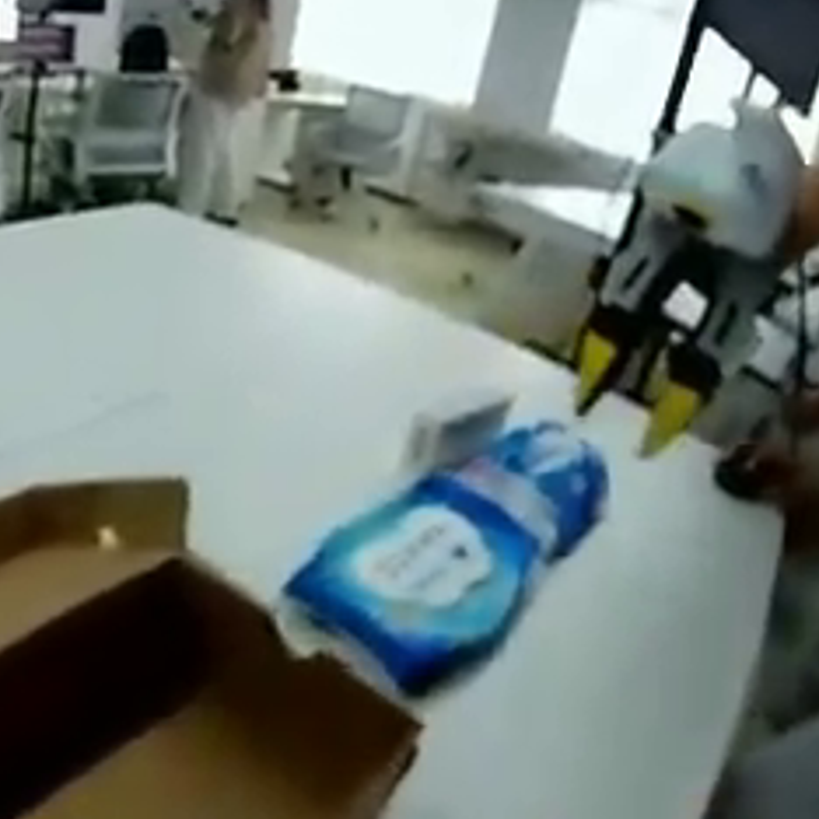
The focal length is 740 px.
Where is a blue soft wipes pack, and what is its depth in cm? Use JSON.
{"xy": [418, 582], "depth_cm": 47.6}
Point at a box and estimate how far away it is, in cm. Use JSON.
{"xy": [29, 680], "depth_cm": 32.3}
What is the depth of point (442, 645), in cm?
43.9
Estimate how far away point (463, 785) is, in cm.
39.5
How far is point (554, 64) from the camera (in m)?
3.93
